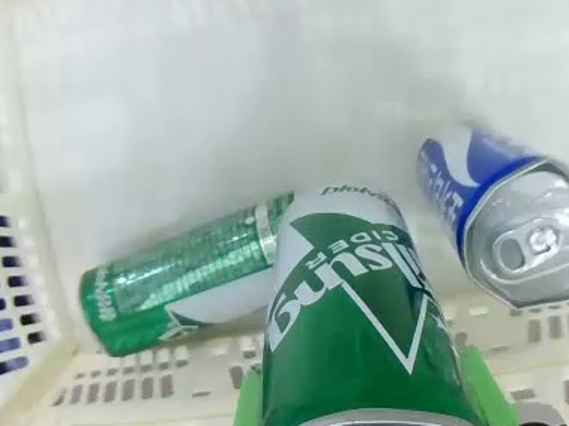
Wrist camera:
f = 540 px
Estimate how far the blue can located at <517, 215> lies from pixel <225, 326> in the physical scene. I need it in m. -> 0.192
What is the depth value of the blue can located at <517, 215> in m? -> 0.164
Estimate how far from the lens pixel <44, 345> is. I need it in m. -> 0.303
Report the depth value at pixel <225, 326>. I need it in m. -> 0.308
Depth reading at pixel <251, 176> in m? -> 0.302
